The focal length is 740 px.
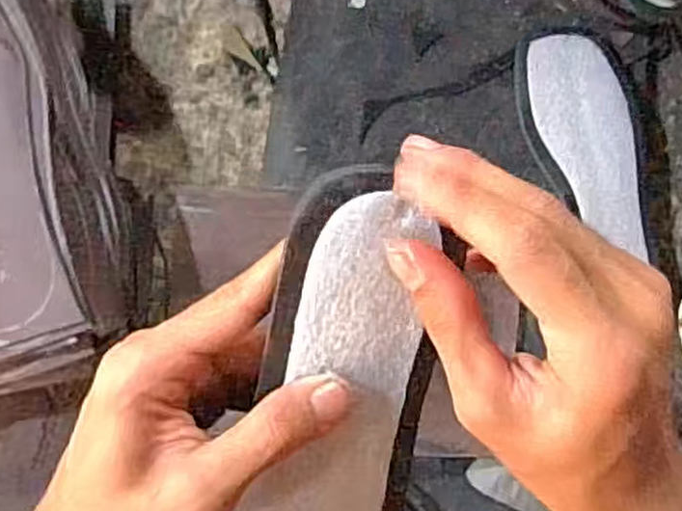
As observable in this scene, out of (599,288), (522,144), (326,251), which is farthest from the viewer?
(522,144)

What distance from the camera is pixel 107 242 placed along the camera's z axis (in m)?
0.53

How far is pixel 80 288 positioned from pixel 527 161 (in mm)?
325

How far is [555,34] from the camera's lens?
552 millimetres

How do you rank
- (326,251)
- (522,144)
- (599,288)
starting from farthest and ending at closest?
(522,144) → (326,251) → (599,288)

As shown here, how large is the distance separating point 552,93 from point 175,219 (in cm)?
30.3

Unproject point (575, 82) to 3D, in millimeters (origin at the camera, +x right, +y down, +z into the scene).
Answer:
(183, -135, 544)

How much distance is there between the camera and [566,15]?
0.56 metres

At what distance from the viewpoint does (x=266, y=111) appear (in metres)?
0.59

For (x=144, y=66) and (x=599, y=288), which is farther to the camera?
(x=144, y=66)

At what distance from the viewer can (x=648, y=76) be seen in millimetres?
566

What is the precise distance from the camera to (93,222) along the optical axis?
0.52 m

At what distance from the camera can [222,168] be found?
0.59 metres

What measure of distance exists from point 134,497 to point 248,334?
6.2 centimetres

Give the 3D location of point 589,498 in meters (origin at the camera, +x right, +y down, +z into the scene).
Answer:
(0.085, 0.081, 0.247)

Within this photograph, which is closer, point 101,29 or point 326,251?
point 326,251

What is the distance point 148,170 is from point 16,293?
13.6cm

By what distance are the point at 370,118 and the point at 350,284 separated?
0.33 m

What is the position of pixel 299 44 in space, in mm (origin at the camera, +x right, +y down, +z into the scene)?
(-29, -168, 580)

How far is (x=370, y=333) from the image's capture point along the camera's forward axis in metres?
0.27

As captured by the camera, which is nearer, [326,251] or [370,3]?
[326,251]

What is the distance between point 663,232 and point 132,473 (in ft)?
1.50

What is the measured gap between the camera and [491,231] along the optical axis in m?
0.22
